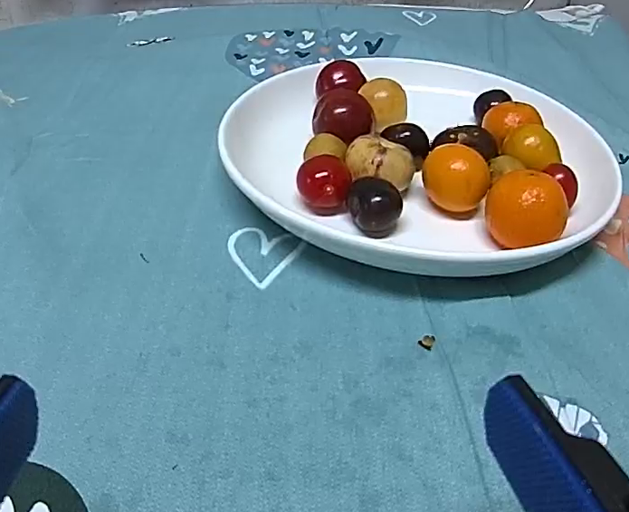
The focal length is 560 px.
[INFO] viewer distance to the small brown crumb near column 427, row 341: 247 mm.
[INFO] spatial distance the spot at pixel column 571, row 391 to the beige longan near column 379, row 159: 162 mm.
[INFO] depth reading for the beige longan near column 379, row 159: 308 mm.
